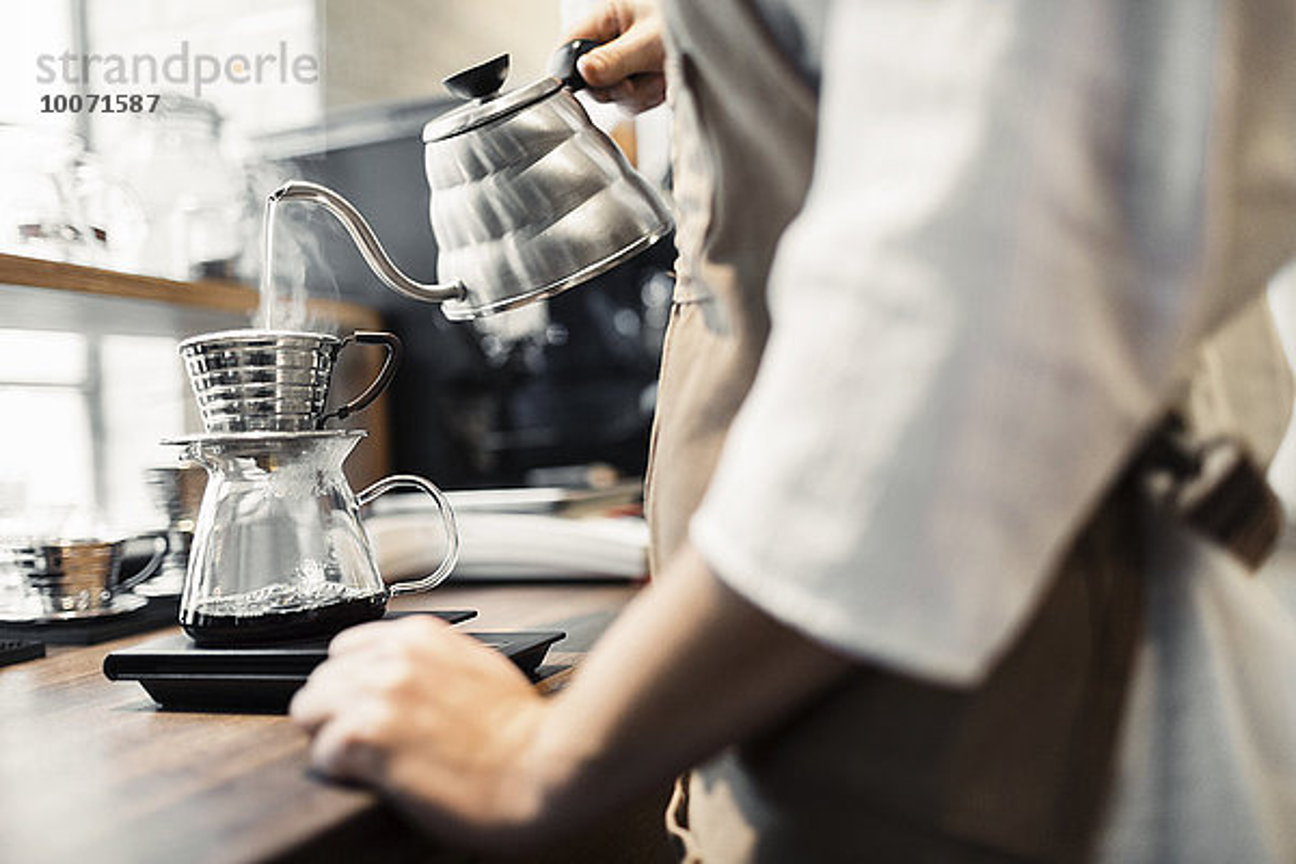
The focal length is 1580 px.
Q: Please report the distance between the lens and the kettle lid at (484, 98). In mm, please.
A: 844 millimetres.
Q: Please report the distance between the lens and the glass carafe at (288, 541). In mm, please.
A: 848 millimetres.
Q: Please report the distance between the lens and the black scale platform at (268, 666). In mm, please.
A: 784 millimetres.
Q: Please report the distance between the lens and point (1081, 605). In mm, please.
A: 605 millimetres.
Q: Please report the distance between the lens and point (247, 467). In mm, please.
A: 847 millimetres.
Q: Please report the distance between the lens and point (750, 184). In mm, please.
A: 652 millimetres.
